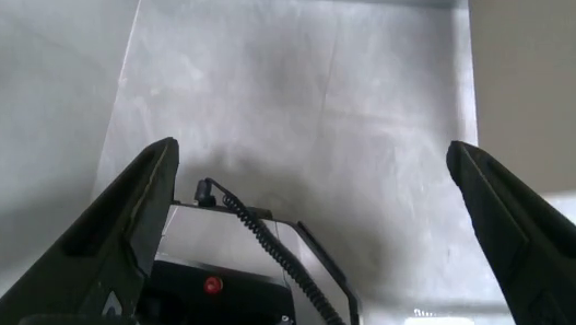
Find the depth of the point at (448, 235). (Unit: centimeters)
74.8 centimeters
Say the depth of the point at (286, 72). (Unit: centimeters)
89.6 centimeters
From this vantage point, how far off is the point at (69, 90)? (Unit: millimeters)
799 millimeters
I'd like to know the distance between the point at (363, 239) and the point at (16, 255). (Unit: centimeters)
75.1 centimeters
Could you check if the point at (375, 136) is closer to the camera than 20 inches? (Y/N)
N
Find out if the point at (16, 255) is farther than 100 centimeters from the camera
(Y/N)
N
